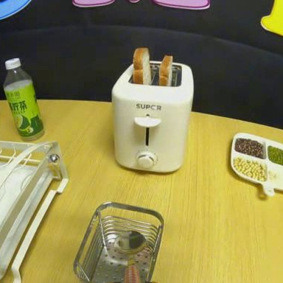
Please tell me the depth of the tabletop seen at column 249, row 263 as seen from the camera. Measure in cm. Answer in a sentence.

The tabletop seen at column 249, row 263 sits 26.6 cm from the camera.

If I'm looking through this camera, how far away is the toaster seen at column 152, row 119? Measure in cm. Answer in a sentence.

Along the camera's viewing axis, the toaster seen at column 152, row 119 is 34.7 cm out.

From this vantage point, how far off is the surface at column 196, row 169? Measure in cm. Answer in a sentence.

The z-distance from the camera to the surface at column 196, row 169 is 43.7 cm.

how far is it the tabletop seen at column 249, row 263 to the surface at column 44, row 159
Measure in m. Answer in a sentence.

The 3D distance between the tabletop seen at column 249, row 263 and the surface at column 44, row 159 comes to 0.341 m.

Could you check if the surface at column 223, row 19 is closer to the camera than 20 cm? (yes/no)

no

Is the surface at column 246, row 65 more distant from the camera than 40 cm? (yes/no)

yes

